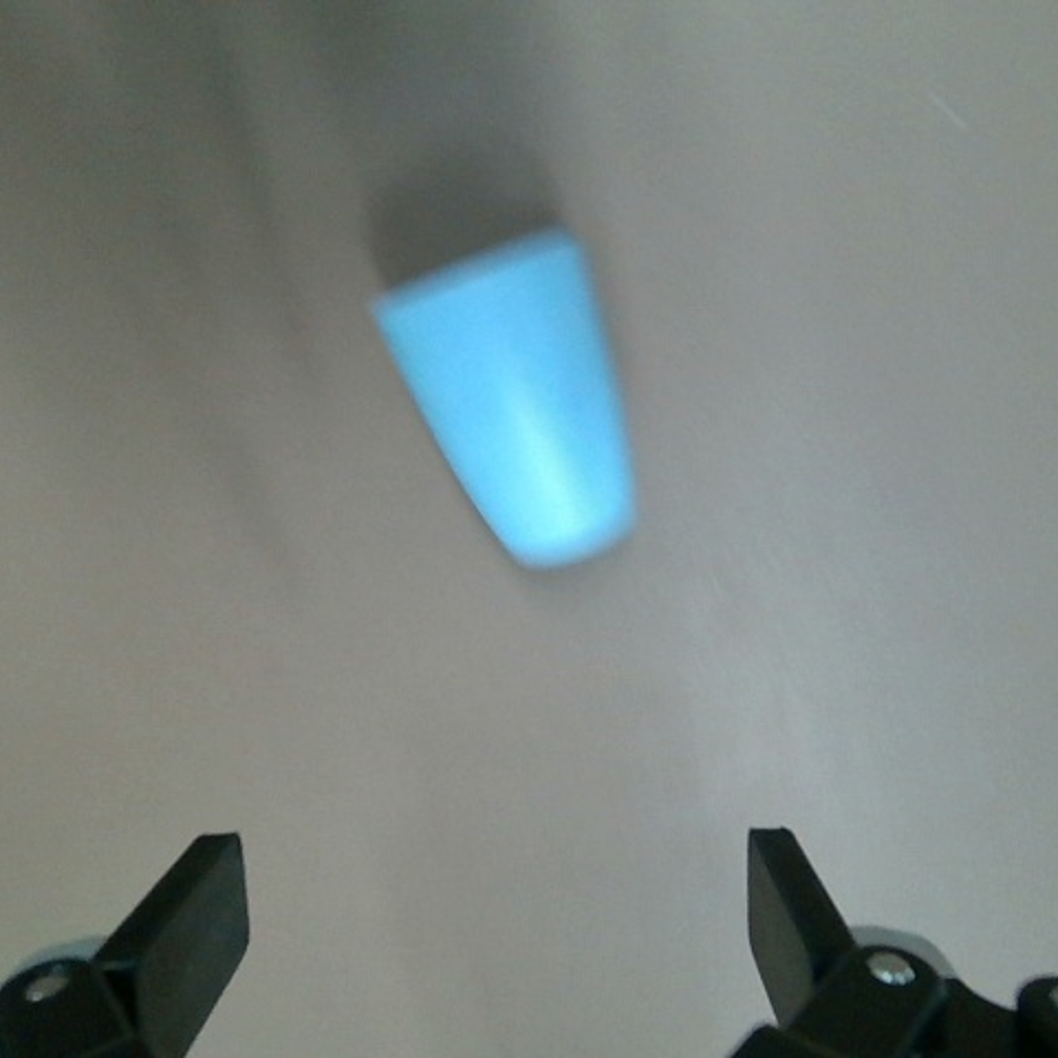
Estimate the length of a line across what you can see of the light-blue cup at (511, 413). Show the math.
True span ≈ 6.7 cm
Opposite edges: (440, 443), (613, 372)
Span in pixels = √((613 - 440)² + (443 - 372)²) = 187 px
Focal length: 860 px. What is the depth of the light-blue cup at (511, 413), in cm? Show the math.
Depth = focal length · true span / span in pixels = 860 · 6.7 / 187 = 30.8 cm
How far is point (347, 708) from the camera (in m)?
0.398
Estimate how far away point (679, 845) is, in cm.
40.5
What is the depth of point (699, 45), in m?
0.311
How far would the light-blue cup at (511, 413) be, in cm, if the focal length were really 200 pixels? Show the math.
Depth = focal length · true span / span in pixels = 200 · 6.7 / 187 = 7.2 cm
